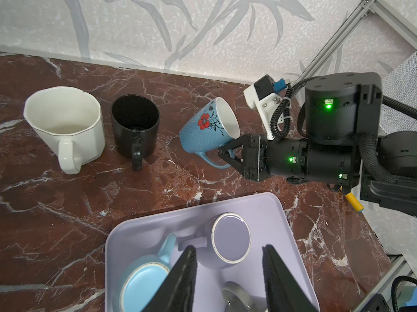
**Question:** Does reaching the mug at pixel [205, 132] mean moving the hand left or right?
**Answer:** Left.

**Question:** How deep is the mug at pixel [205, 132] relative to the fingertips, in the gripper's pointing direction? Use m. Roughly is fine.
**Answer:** 0.23 m.

